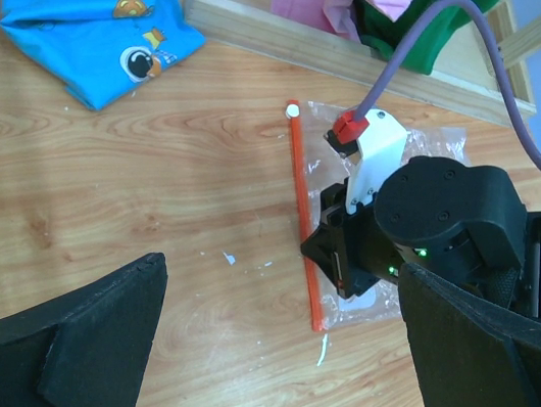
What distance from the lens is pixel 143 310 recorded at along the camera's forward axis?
127 millimetres

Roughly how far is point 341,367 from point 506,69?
588 mm

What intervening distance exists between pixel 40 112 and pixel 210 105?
163 millimetres

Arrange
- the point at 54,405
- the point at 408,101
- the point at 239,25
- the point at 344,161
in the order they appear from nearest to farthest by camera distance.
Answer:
the point at 54,405 < the point at 239,25 < the point at 344,161 < the point at 408,101

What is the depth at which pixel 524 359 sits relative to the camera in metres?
0.069

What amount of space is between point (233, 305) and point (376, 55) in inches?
13.78

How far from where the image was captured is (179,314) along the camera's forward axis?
1.189ft

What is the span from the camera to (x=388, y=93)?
0.571 metres

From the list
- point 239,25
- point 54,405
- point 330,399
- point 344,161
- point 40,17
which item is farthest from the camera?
point 344,161

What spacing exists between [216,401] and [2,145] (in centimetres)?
28.9

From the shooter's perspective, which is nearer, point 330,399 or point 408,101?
point 330,399

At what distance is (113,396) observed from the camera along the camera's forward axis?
105mm

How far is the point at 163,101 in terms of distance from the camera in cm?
41.8

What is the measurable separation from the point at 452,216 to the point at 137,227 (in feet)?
0.901

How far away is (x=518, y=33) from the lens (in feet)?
2.143

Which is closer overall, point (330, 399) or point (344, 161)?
point (330, 399)

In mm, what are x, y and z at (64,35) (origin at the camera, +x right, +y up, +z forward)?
(-190, 155, 376)

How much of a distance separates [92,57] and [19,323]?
0.354 metres

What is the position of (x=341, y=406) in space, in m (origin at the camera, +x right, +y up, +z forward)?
(0.073, -0.210, 0.402)

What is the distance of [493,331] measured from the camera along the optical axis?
3.16 inches

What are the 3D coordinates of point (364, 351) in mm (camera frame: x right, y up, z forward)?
(105, -163, 432)

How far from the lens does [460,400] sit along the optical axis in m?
0.092

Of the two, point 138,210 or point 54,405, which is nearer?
point 54,405
